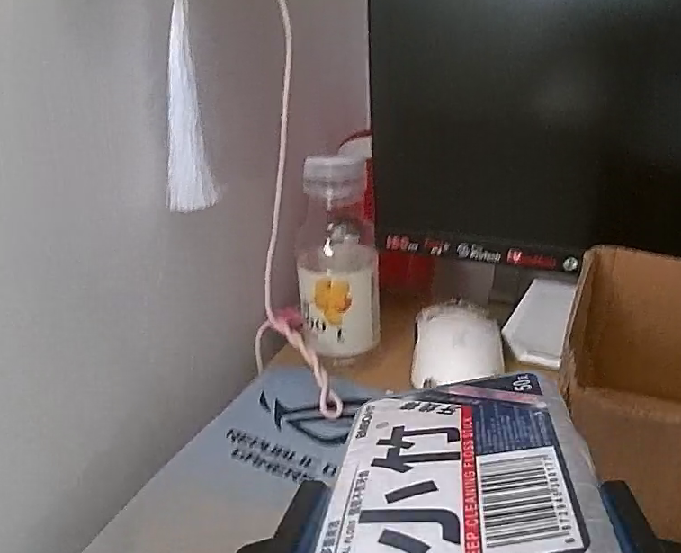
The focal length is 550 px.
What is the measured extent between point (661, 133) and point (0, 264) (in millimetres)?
346

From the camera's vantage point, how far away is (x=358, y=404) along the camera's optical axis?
13.93 inches

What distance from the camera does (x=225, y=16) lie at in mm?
331

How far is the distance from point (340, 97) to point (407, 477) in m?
0.409

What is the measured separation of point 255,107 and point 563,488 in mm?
338

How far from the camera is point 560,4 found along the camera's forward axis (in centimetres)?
24.6

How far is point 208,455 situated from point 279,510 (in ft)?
0.217

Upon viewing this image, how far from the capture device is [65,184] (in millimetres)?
272

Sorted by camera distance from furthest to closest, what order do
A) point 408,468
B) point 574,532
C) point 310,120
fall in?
point 310,120
point 408,468
point 574,532

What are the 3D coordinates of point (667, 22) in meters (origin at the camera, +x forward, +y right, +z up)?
(0.225, 0.154, 0.137)

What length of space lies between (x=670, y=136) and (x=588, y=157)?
0.048 meters

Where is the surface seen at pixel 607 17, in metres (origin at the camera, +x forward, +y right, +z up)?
(0.239, 0.126, 0.138)

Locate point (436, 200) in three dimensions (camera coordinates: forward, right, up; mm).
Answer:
(328, 56, 46)

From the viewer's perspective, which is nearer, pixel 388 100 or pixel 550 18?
pixel 550 18

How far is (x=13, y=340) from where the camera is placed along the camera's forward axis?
0.255 m

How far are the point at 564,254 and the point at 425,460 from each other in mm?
236

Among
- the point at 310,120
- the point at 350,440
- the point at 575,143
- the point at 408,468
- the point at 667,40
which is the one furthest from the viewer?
the point at 310,120

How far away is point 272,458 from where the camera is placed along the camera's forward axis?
31.3 cm

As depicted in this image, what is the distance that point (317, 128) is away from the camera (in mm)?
435

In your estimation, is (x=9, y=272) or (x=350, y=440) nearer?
(x=350, y=440)

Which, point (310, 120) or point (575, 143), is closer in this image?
point (575, 143)

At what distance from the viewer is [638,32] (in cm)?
23.5

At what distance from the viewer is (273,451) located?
0.318m
